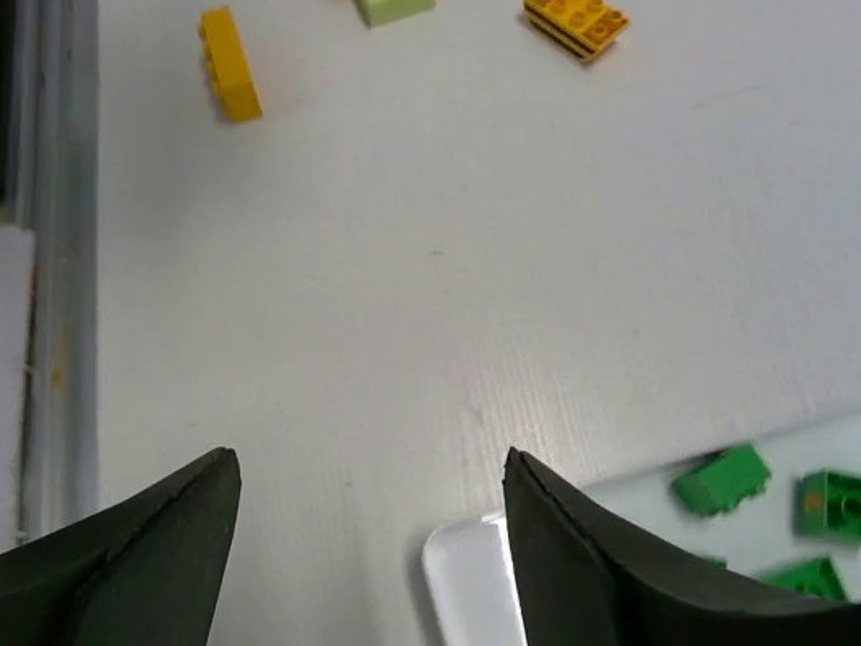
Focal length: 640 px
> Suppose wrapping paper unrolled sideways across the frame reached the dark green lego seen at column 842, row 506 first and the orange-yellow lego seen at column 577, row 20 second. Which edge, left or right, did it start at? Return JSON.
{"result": "right"}
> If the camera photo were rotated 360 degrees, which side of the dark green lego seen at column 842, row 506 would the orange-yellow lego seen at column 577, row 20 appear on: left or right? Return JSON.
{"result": "left"}
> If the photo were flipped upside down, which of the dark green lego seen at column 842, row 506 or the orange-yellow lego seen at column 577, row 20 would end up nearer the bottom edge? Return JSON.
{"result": "the orange-yellow lego"}
